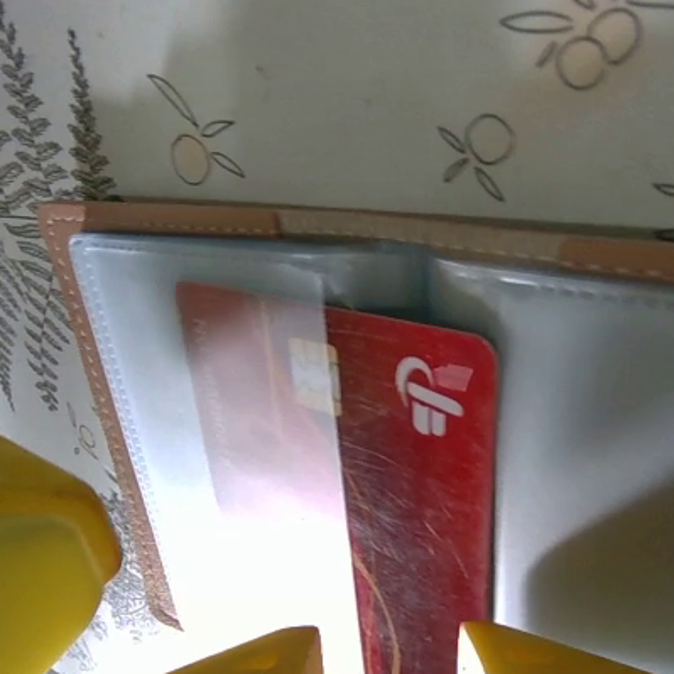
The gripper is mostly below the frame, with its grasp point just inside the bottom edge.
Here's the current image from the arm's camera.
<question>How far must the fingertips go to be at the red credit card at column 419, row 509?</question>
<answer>Approximately 0.8 in</answer>
